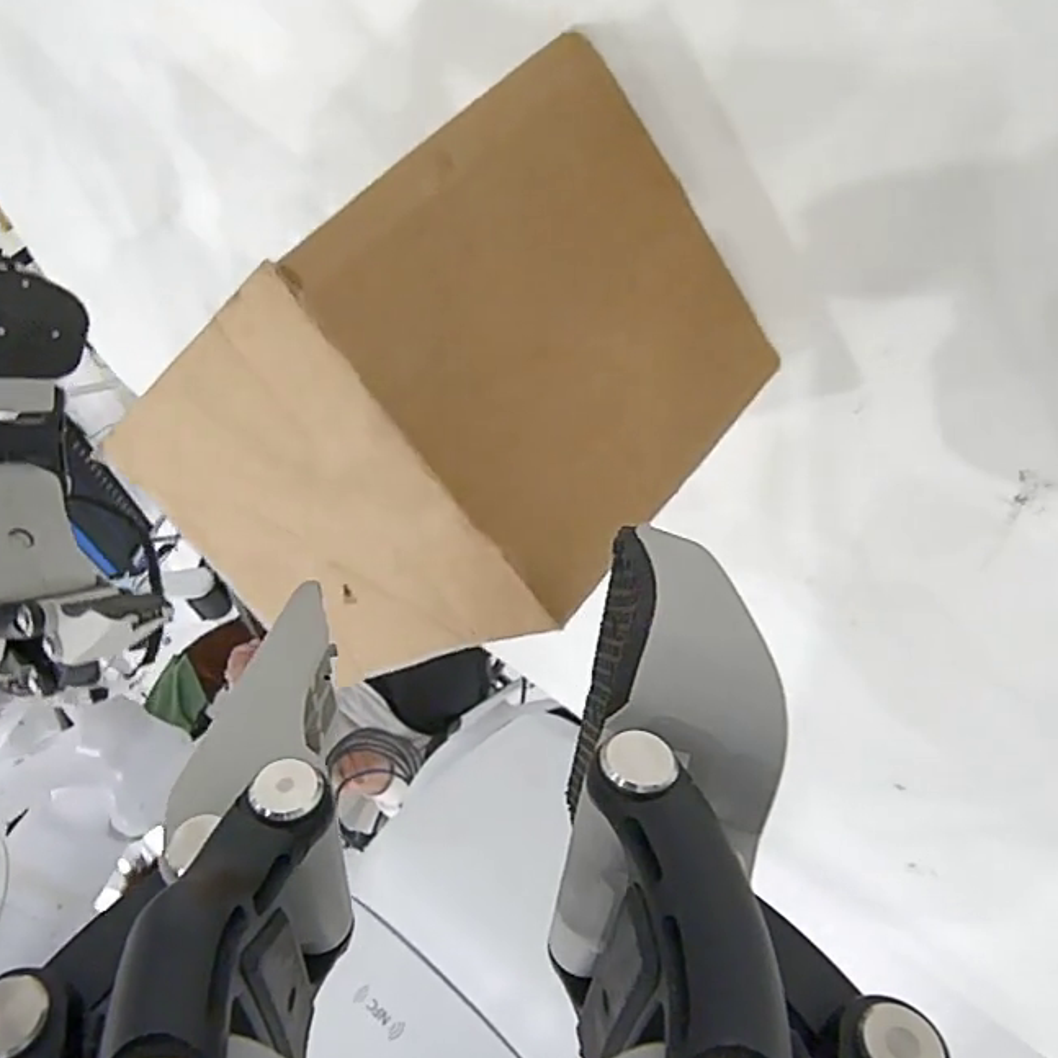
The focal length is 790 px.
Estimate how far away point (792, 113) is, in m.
0.124
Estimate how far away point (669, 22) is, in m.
0.127
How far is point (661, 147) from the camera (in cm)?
14.6
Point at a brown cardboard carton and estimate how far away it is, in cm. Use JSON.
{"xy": [430, 412], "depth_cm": 12.8}
